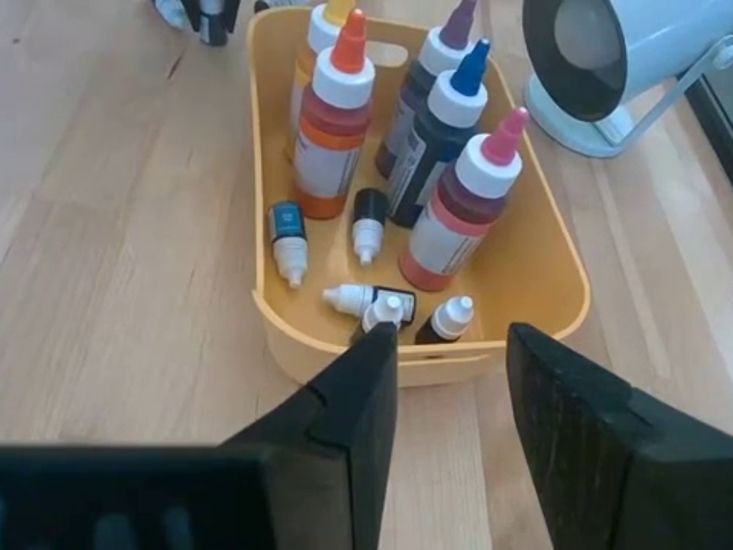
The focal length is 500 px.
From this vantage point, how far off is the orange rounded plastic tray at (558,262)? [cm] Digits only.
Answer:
23.1
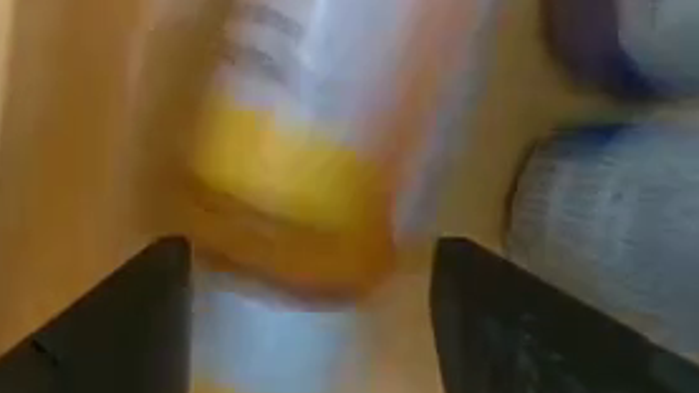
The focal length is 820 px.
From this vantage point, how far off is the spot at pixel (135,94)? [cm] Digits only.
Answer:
12.5
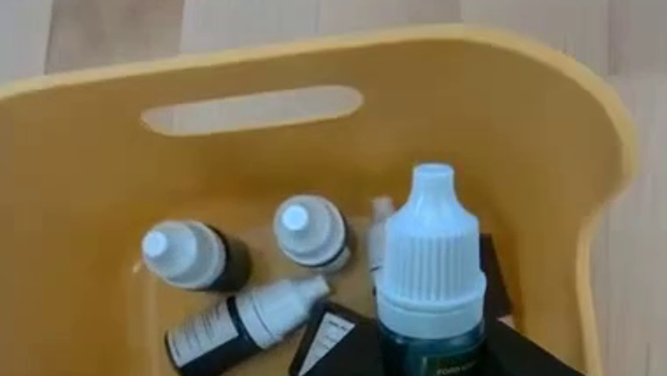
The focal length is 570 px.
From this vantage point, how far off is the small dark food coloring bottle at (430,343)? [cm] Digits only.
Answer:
8.4
